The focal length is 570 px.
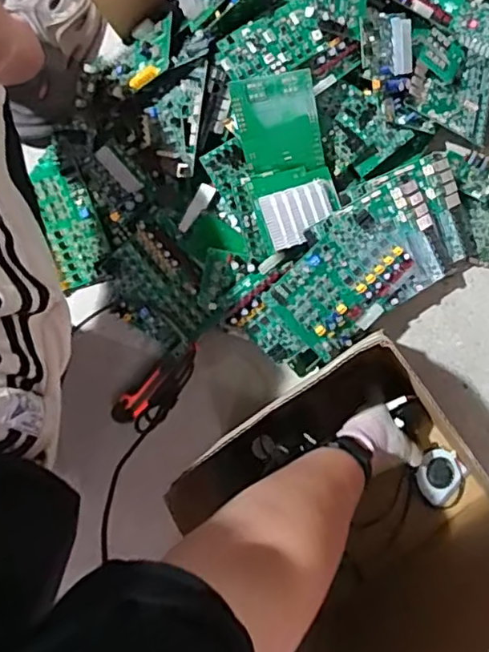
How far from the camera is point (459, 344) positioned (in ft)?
2.53

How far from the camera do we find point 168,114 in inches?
28.88

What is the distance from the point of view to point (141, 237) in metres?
0.80

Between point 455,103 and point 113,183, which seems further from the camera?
point 113,183

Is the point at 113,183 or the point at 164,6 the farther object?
the point at 113,183

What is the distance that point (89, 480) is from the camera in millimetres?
820

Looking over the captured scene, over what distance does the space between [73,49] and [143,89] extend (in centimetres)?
17.6

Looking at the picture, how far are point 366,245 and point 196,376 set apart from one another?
0.984 ft

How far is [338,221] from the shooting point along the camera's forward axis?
0.67 metres

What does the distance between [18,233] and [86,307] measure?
0.37 meters

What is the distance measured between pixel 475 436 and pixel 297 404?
0.813 feet

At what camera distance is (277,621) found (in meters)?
0.42

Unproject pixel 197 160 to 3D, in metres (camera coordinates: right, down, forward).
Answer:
(-0.059, -0.222, 0.738)

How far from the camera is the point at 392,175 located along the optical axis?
67.7cm

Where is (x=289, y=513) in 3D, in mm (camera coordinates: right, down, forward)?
(40, 136, 473)

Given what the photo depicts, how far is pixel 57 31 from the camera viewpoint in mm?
801

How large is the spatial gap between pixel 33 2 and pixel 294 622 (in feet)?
2.71

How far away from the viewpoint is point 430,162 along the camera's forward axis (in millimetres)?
679

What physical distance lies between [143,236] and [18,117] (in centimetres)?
24.1

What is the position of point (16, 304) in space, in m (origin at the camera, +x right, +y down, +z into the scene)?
(-0.160, -0.023, 0.458)
